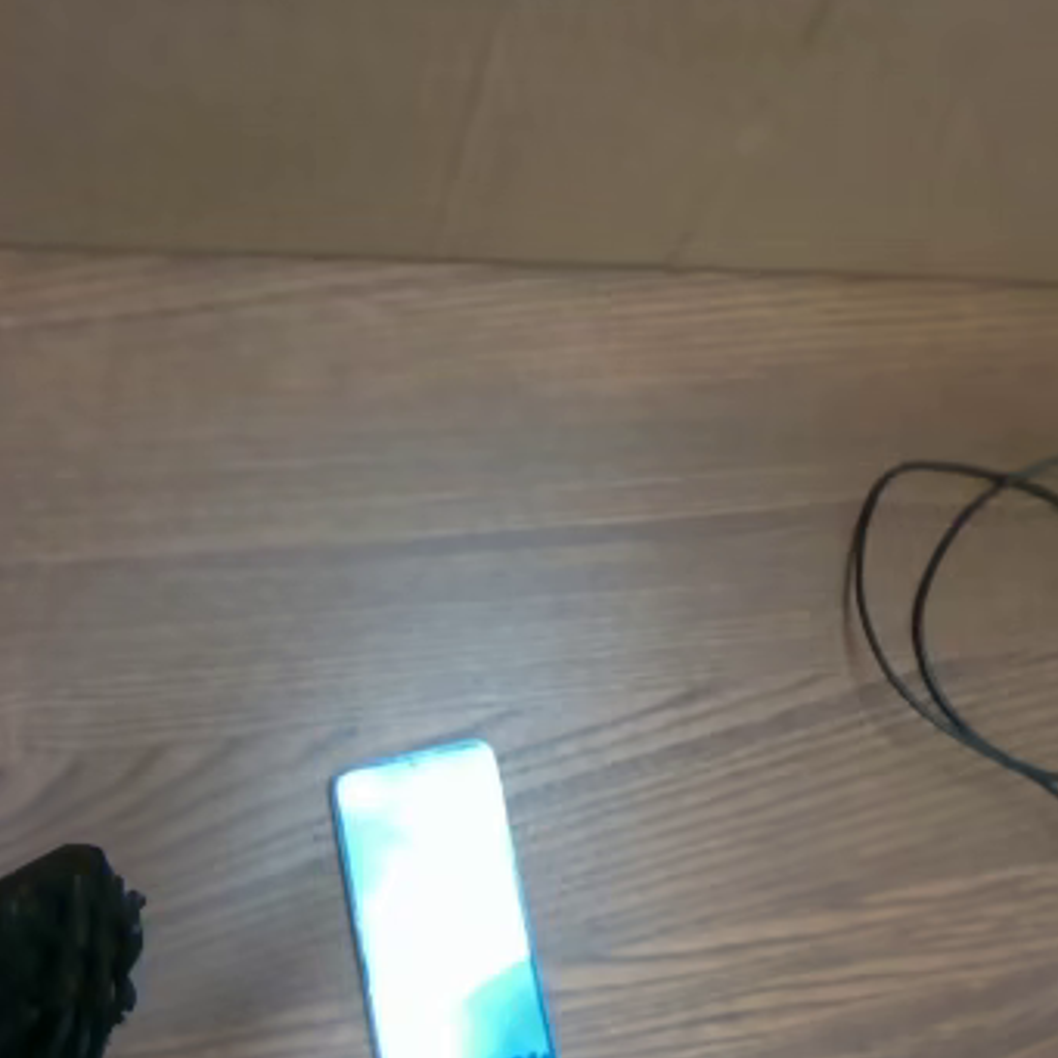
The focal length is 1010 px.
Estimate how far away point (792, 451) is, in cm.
60.5
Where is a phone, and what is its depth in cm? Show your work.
Position in the image: (463, 1034)
Opposite edges: (359, 943), (524, 914)
Span in the image = √((524 - 359)² + (943 - 914)²) = 168 px
Physical span ≈ 7.4 cm
Depth = focal length × physical span / span in the image = 1010 × 7.4 / 168 = 44.5 cm
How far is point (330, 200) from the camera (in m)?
0.51
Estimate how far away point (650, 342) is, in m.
0.60
